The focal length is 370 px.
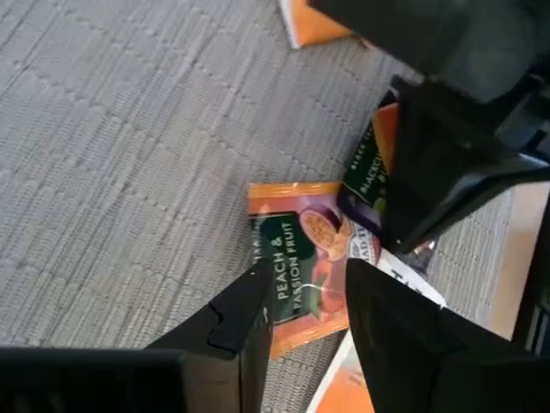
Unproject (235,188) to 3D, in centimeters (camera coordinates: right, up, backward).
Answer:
(-1.6, 0.7, -14.5)

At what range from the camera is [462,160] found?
142 mm

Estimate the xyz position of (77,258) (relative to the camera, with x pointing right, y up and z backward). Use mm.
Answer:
(-62, -16, -114)

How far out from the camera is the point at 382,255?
0.178 metres

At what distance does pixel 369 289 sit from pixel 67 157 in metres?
0.098

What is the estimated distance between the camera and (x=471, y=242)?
0.221m

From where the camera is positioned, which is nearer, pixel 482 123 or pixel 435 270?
pixel 482 123

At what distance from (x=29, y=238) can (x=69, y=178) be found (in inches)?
0.84

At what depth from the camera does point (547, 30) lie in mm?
99

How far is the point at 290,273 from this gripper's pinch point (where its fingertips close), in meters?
0.040

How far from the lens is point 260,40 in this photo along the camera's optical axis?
0.155 metres

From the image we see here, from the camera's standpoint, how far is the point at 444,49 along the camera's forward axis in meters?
0.089

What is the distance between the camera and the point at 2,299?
10.3cm

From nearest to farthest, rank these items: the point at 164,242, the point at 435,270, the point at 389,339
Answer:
the point at 389,339 < the point at 164,242 < the point at 435,270

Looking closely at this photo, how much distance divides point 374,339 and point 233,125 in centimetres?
9.6

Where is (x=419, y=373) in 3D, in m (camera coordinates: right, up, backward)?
(0.025, -0.029, -0.064)

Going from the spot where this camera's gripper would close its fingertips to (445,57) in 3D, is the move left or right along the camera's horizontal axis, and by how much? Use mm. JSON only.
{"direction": "right", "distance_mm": 34}

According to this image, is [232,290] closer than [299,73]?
Yes

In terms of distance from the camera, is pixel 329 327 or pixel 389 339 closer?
pixel 389 339

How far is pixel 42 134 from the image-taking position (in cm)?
11.2

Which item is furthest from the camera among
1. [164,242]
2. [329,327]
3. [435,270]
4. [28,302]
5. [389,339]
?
[435,270]

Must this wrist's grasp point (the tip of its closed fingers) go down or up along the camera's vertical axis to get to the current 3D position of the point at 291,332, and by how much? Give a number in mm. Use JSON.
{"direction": "down", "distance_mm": 30}

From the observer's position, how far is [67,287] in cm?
11.2

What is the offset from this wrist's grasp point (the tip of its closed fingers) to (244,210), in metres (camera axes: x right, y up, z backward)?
(-0.019, 0.018, -0.036)

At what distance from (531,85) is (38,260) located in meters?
0.159

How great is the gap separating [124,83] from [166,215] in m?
0.048

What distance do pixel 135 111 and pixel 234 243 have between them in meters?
0.059
